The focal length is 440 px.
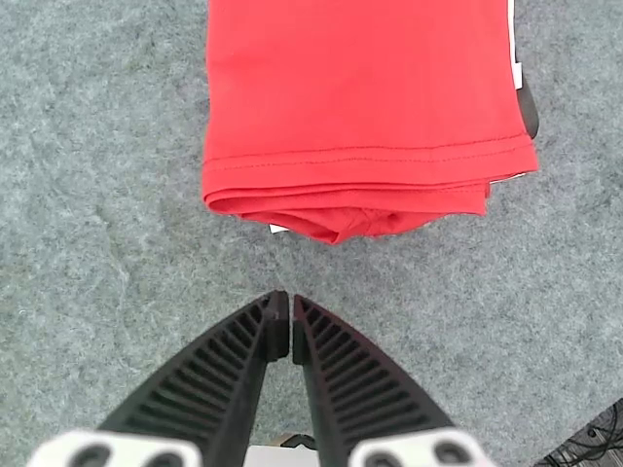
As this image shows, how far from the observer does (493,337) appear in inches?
10.56

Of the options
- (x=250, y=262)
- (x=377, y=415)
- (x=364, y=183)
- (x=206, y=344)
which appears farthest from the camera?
(x=250, y=262)

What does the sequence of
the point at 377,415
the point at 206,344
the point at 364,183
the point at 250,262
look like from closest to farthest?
1. the point at 377,415
2. the point at 206,344
3. the point at 364,183
4. the point at 250,262

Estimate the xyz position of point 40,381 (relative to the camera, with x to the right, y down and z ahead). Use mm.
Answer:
(-162, 85, 253)

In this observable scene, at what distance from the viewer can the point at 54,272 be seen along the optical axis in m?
0.262

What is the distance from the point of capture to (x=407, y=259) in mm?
272

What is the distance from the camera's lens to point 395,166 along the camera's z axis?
0.650ft

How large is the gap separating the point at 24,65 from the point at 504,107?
0.287 meters

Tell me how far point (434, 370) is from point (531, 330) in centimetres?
6.5

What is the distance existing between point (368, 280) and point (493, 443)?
0.393ft

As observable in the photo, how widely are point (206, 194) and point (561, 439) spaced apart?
9.80 inches

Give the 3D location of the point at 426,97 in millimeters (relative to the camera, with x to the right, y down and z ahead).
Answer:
(50, -64, 207)

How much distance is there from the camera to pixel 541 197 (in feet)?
0.919

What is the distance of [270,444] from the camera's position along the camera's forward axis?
0.254 metres

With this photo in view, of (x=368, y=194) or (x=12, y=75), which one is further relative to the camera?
(x=12, y=75)

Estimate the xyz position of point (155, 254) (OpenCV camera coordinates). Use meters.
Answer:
(-0.100, 0.012, 0.265)

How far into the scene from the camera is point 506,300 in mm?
272

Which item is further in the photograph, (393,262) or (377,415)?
(393,262)

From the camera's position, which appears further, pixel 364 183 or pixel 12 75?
pixel 12 75

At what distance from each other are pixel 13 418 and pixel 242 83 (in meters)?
0.230

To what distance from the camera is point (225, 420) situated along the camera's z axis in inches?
3.33

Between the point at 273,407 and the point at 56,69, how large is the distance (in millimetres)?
248

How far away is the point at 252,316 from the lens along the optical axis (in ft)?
0.417
